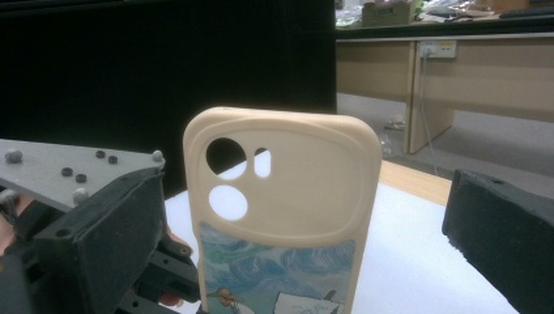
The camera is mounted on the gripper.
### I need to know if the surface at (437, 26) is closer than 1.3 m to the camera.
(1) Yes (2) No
1

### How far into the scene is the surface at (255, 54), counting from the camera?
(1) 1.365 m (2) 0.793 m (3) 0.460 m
1

